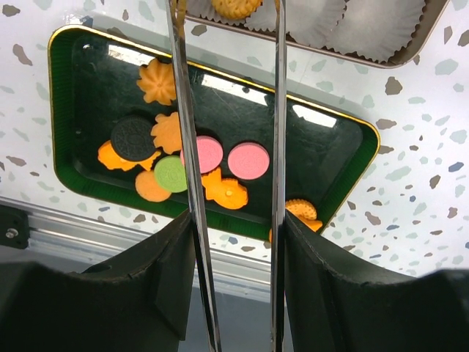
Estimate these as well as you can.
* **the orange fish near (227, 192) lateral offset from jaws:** 1.3 centimeters to the left
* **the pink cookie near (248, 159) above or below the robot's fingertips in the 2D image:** above
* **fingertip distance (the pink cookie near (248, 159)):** 16.4 centimeters
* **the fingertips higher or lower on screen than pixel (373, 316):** higher
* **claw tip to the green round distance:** 18.3 centimeters
